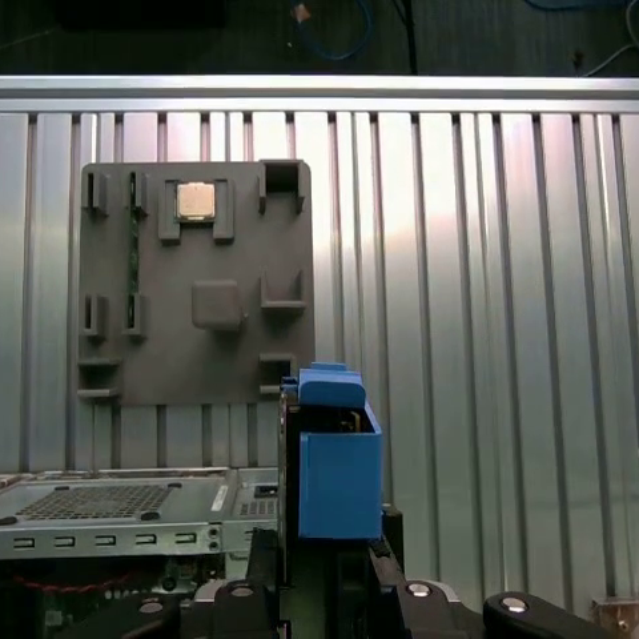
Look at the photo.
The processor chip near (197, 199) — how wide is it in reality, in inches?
About 1.2 inches.
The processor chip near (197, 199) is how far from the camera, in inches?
18.1 inches.
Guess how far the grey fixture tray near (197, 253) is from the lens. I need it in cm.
Roughly 46.7 centimeters.
